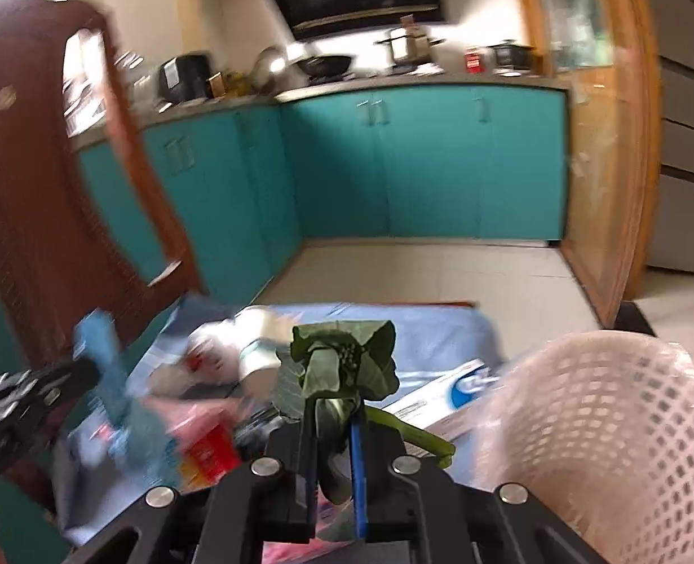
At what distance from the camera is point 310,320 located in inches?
17.21

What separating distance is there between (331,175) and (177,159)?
814 millimetres

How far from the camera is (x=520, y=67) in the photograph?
4.454ft

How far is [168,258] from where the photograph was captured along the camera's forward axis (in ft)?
1.53

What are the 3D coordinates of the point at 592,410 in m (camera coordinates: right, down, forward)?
(0.272, 0.133, 0.291)

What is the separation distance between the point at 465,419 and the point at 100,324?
27.3 centimetres

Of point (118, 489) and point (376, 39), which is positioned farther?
point (376, 39)

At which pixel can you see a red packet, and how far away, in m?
(208, 450), 0.240 m

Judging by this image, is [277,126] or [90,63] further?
[277,126]

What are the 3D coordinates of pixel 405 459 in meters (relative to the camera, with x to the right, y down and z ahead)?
(0.015, 0.044, 0.078)

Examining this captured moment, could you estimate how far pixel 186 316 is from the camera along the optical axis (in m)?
0.47

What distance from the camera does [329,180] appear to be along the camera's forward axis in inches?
62.11

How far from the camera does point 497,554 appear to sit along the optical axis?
50 millimetres

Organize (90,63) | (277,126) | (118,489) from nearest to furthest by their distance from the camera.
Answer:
(118,489) < (90,63) < (277,126)

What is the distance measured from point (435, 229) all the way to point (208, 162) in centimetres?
102.9

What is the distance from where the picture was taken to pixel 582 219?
3.809 feet

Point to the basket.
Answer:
(623, 442)

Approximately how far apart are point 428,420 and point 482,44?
196.2 cm

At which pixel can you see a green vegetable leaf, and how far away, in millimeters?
(341, 352), 120 millimeters

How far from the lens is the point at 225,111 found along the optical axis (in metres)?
1.07
